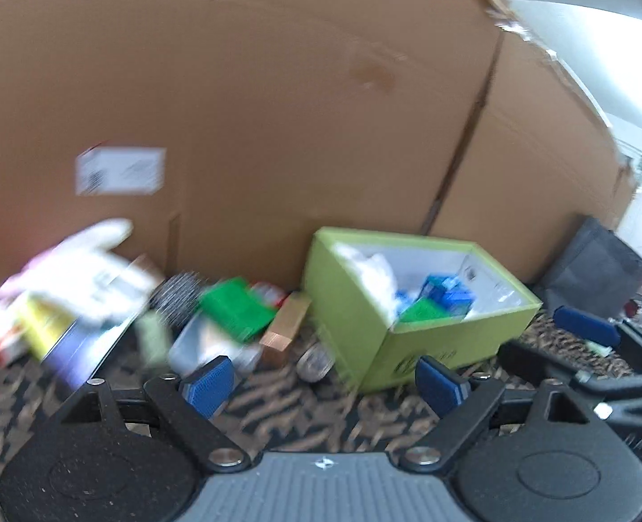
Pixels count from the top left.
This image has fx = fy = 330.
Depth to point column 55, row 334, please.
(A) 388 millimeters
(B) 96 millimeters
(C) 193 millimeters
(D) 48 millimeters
C
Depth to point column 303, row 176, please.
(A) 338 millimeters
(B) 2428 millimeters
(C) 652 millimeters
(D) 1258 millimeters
A
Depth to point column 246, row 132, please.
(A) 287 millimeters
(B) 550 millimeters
A
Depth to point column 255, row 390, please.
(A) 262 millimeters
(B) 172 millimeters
A
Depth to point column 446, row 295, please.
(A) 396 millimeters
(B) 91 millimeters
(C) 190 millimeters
A
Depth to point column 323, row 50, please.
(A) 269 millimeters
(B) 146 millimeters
A
